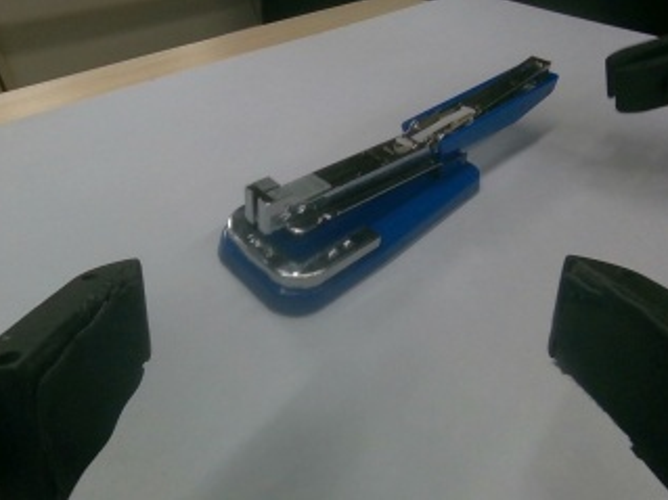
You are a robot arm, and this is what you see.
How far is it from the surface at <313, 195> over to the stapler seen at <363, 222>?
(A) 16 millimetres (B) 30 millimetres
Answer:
(B)
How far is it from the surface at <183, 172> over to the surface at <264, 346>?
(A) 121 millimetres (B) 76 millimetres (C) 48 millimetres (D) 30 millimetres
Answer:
(A)
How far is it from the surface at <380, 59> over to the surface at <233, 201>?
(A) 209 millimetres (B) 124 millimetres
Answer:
(A)
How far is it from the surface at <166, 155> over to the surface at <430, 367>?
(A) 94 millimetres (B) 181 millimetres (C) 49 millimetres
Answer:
(B)
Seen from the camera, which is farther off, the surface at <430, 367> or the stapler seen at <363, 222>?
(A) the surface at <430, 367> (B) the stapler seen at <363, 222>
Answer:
(B)
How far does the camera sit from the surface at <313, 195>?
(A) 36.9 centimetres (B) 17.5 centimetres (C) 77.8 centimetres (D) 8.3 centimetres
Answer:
(B)
